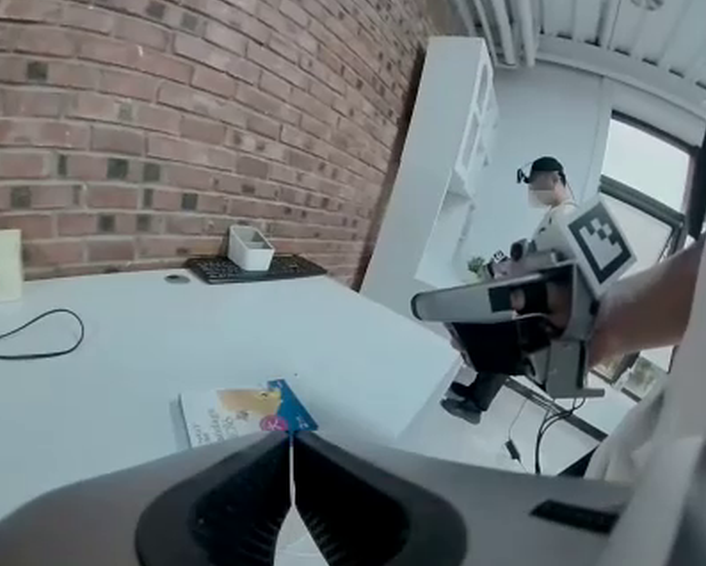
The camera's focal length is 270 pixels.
depth from camera for the packet seen at 248,412 Answer: 25.2 cm.
Quick check: how far is the point at 104,417 from the packet seen at 248,412? Answer: 15.6 cm.
Which is farther out, the point at 143,258 or the point at 235,159? Answer: The point at 235,159.
From the camera, how far is the point at 333,82? Answer: 80.7 cm.
